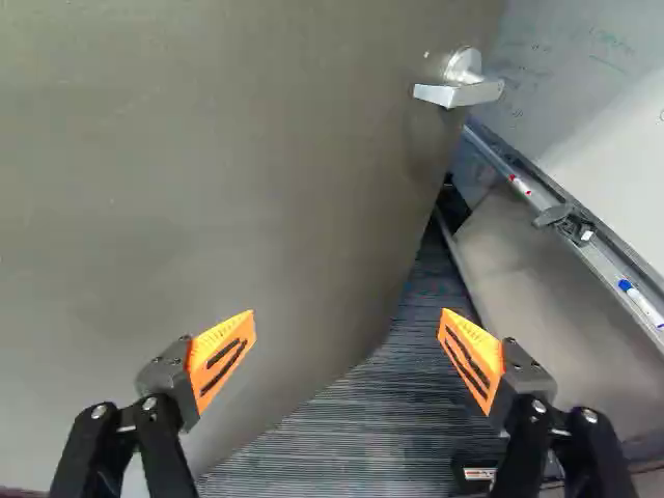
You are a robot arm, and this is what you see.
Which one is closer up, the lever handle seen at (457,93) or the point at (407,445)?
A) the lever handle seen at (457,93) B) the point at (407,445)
A)
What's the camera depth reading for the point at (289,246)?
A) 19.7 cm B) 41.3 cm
B)
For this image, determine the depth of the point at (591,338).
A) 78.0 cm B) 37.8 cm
A)
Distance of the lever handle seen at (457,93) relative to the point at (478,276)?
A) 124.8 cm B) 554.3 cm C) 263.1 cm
A)
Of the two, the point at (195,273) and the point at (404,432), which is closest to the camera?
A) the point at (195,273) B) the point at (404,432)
A)
